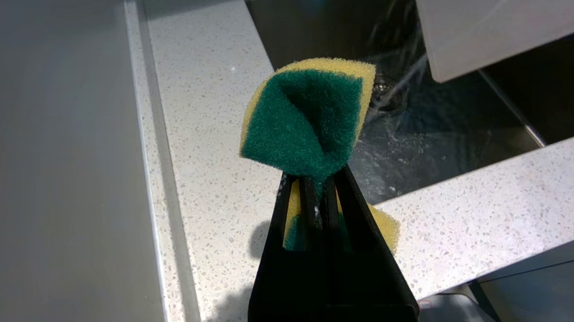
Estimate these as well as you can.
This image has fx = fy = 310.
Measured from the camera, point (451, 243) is 299 mm away.
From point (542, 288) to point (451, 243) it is 695 mm.
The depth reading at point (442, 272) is 286 mm.
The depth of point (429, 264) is 290 mm.
